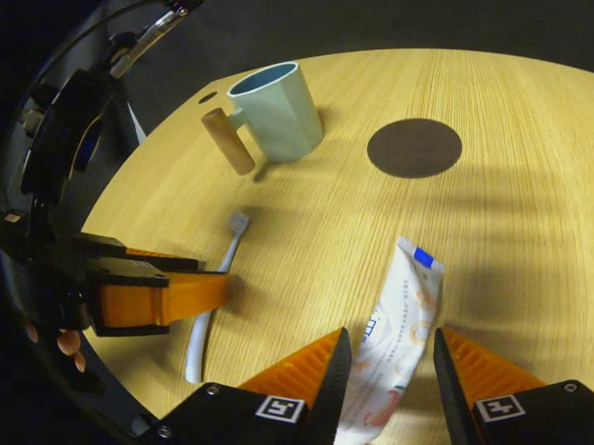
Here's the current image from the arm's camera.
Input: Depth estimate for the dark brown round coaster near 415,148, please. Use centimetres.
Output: 23.5 centimetres.
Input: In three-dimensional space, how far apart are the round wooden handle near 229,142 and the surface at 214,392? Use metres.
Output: Just about 0.230 metres.
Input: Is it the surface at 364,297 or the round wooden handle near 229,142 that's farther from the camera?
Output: The more distant is the round wooden handle near 229,142.
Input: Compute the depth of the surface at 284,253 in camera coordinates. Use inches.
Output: It's roughly 9.1 inches from the lens.
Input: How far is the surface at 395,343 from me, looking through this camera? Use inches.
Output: 5.5 inches from the camera.
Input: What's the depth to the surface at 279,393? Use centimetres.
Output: 8.8 centimetres from the camera.
